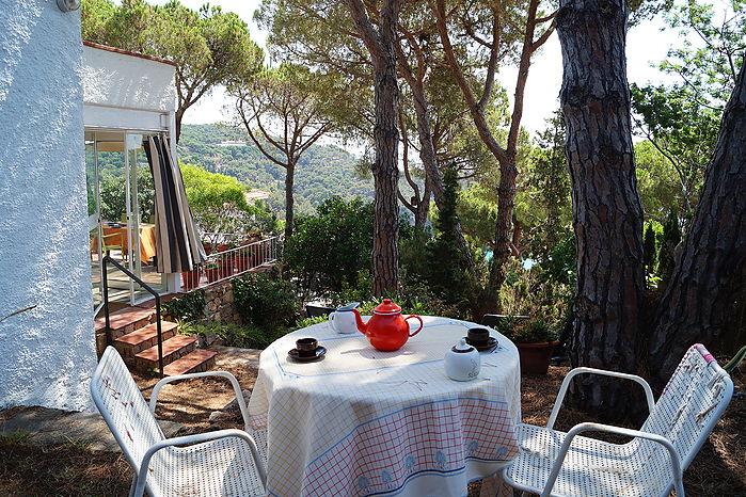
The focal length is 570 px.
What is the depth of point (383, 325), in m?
2.627
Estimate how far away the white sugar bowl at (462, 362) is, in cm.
224.6
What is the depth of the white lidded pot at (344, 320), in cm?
296.1
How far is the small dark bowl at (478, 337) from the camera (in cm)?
266.1
